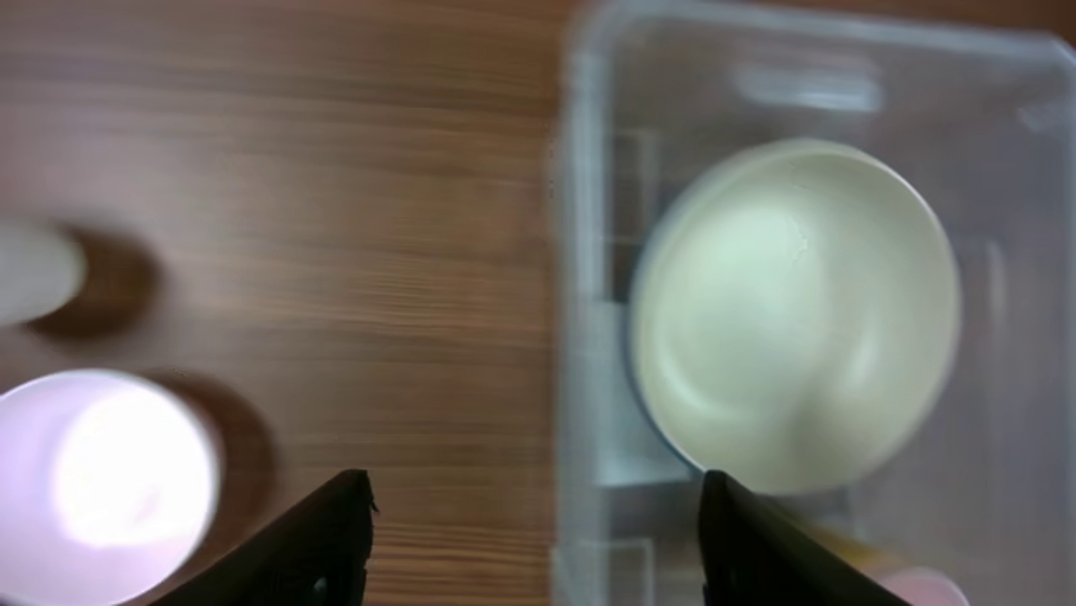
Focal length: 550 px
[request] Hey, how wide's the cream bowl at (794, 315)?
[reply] 206 millimetres.
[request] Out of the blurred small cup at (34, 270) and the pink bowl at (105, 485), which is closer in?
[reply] The blurred small cup.
